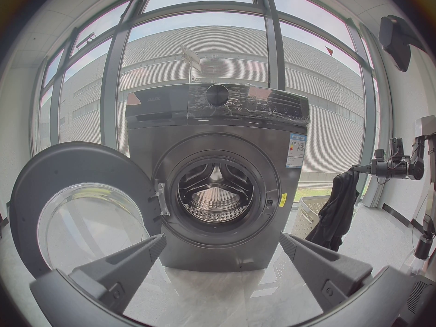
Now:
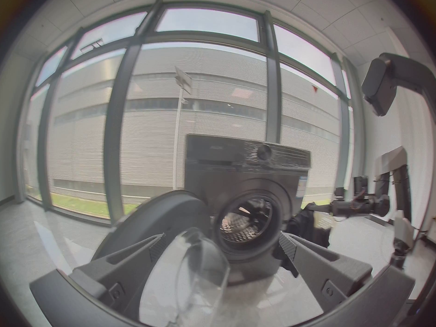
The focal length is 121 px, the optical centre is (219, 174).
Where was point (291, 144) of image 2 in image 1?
hidden
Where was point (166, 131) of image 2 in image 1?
hidden
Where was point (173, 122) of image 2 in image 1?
hidden
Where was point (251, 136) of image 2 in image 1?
hidden
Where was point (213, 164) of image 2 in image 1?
[153, 119]
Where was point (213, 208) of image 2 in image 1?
[162, 173]
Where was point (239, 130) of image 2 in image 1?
hidden
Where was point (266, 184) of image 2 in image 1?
[229, 142]
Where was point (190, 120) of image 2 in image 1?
hidden
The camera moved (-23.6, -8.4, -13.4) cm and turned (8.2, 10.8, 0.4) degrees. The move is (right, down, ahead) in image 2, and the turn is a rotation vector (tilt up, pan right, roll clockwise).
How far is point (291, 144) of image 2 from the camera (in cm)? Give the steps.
In image 1: hidden, so can't triangulate
Depth by eye ~ 115.6 cm
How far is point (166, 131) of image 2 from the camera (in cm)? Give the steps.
In image 1: hidden, so can't triangulate
Depth by eye ~ 97.5 cm
